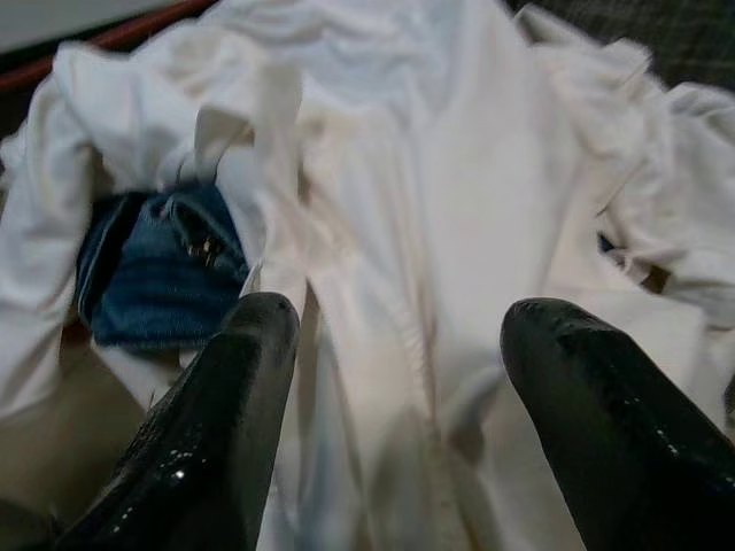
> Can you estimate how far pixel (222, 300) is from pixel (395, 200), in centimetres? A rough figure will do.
8 centimetres
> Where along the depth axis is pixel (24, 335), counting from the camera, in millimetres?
218 millimetres
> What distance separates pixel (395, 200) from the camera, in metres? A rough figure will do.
0.16 metres
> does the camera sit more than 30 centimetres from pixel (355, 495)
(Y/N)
N
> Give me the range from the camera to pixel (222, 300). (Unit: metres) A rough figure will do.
0.18 metres
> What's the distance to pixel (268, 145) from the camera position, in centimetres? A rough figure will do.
16 centimetres
